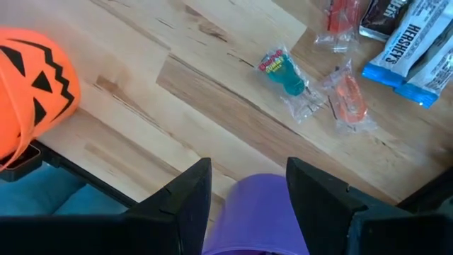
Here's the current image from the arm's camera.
Measured only along the gripper's pointing direction, how far away from the fingertips is the purple basket near (258, 212) (cm)?

7.6 centimeters

In the gripper's frame of reference, is the purple basket near (258, 212) up or down from the jaws' axis, and how much (cm)?

down by 9.3 centimeters

The gripper tips — how far from the green sweet near (287, 78) (cm)?

13.5 centimeters

